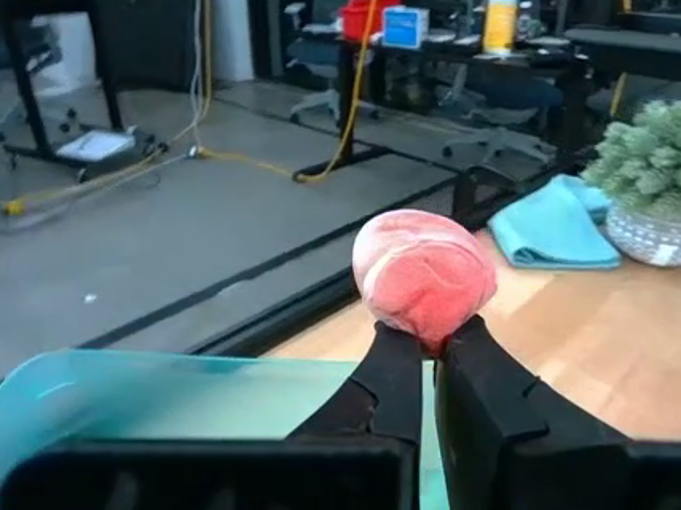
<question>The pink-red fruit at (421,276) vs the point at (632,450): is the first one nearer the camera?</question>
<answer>No</answer>
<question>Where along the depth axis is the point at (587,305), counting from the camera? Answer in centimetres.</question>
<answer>About 40.8 centimetres</answer>
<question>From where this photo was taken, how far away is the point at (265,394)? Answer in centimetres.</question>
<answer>About 26.8 centimetres</answer>
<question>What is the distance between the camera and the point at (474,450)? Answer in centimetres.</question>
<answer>About 6.9 centimetres</answer>
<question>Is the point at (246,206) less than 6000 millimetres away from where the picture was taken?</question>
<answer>Yes</answer>
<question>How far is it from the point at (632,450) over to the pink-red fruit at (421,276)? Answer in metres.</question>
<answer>About 0.062 metres</answer>
